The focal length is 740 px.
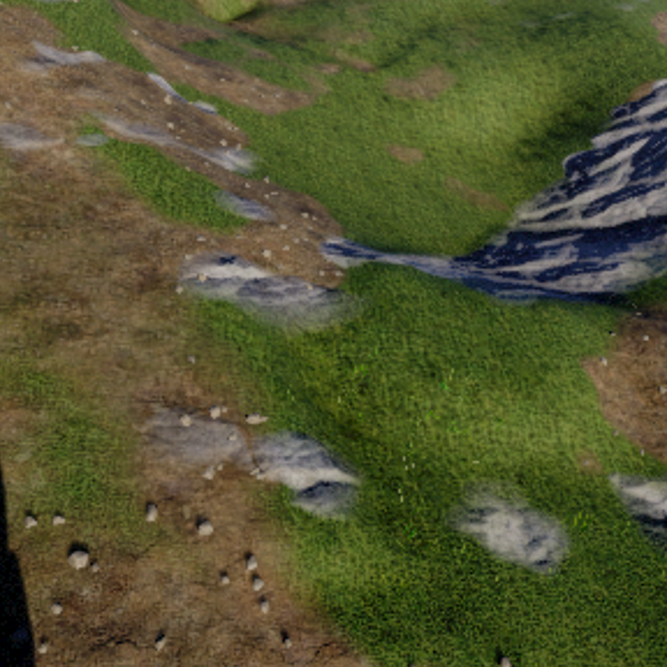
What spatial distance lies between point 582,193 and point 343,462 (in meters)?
22.0

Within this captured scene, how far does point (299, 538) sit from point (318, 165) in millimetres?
19223

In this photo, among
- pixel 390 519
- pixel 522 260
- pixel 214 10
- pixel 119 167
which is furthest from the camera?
pixel 214 10

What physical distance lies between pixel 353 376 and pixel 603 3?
35045 mm

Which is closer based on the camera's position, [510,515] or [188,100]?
[510,515]

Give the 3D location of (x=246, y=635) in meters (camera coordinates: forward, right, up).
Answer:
(14.51, -1.50, -5.43)

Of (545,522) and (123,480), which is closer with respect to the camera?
(123,480)

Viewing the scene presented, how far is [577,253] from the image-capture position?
29763 mm

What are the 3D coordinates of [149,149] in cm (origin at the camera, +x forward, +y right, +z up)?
(2512, -612, 630)

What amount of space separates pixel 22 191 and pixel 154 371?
7669 mm

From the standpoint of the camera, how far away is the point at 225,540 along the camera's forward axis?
51.7 feet

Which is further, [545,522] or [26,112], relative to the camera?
[26,112]

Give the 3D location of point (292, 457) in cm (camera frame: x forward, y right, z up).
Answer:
(1770, -85, -276)

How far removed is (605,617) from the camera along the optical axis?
16660 millimetres

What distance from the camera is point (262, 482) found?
16.9 m

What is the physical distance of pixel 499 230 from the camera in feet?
107

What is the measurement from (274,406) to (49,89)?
14499mm

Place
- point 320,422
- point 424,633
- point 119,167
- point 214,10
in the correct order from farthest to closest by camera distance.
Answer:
point 214,10, point 119,167, point 320,422, point 424,633

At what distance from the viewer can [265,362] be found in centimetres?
1971

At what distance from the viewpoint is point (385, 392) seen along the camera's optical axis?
818 inches

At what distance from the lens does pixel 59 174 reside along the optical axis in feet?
74.9

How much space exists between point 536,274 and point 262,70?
17.2 metres

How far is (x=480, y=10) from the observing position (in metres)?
45.3
